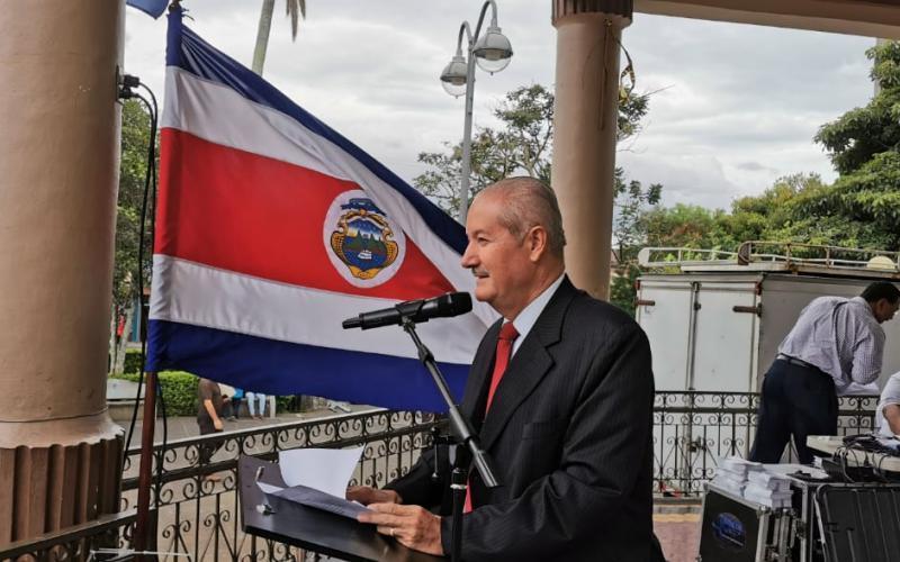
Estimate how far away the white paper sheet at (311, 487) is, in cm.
238.1
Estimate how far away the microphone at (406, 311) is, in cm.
249.0
